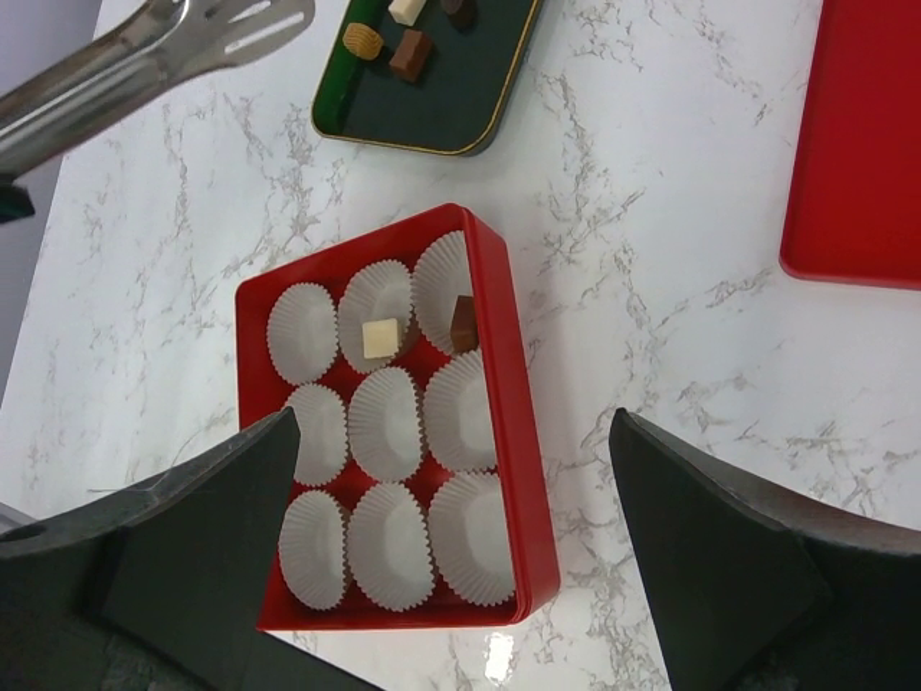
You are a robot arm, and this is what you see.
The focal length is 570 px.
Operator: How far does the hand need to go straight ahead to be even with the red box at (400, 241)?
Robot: 22.9 centimeters.
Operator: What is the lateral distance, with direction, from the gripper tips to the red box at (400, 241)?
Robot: Left 3.6 centimeters.
